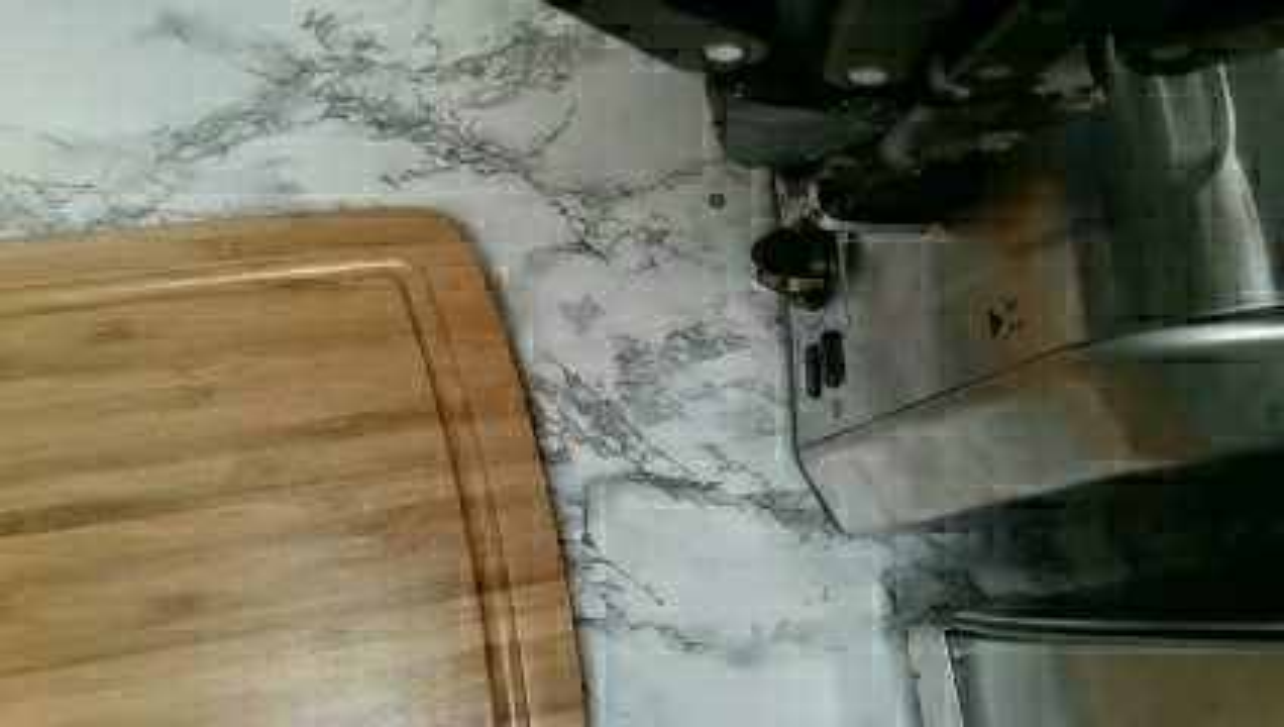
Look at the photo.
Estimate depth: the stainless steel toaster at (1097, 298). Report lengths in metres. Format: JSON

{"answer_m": 0.165}

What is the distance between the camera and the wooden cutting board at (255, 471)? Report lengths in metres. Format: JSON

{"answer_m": 0.270}

